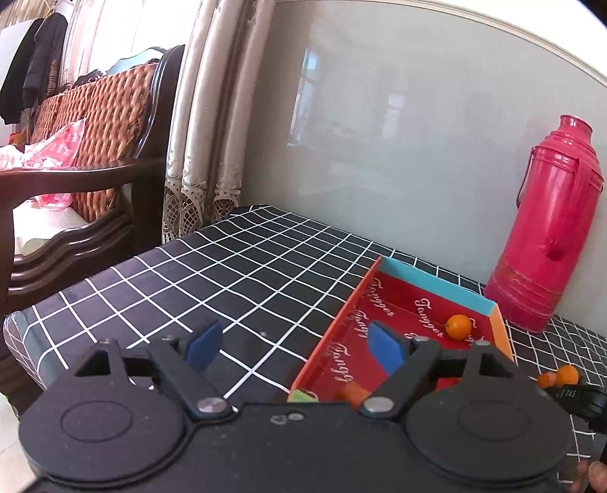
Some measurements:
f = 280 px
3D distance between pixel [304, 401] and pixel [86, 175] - 22.1 inches
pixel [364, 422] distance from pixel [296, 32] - 27.6 inches
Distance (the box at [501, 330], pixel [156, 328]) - 13.4 inches
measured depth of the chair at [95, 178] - 17.5 inches
